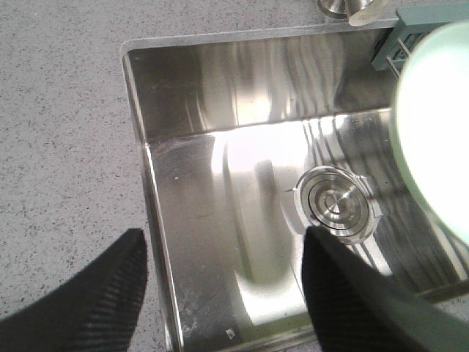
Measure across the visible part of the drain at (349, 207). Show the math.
Physical size ≈ 13.8 cm
Edges: (296, 186), (378, 219)
Size in pixels = √((378 − 296)² + (219 − 186)²) = 88 px
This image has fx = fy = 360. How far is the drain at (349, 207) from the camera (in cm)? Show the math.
Depth = focal length × physical size ÷ size in pixels = 360 × 13.8 ÷ 88 = 56.5 cm
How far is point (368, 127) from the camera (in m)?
0.665
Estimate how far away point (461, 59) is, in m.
0.341
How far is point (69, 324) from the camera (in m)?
0.066
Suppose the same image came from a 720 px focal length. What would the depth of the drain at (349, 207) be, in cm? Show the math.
Depth = focal length × physical size ÷ size in pixels = 720 × 13.8 ÷ 88 = 112.9 cm
